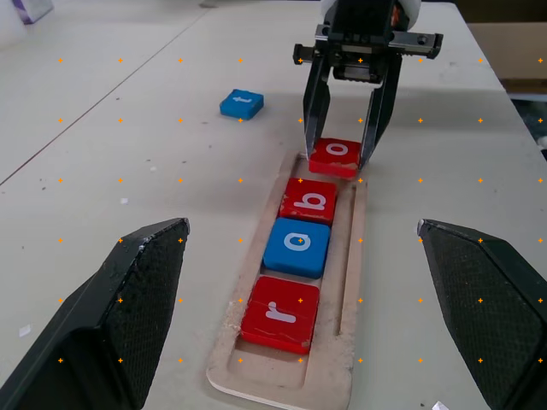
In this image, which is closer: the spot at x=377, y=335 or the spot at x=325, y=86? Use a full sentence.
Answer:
Of the spot at x=325, y=86 and the spot at x=377, y=335, the one nearer the lens is the spot at x=377, y=335.
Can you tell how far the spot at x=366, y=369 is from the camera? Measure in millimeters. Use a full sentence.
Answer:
The range from the camera to the spot at x=366, y=369 is 134 millimeters.
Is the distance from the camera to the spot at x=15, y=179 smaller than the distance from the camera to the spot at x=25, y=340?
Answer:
No.
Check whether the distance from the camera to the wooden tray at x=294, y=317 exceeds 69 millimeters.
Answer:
Yes.
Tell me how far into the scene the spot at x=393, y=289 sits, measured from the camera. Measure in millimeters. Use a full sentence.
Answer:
The estimated depth of the spot at x=393, y=289 from the camera is 160 millimeters.
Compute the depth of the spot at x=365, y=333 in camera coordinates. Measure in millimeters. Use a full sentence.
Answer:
Relative to the camera, the spot at x=365, y=333 sits at a depth of 145 millimeters.
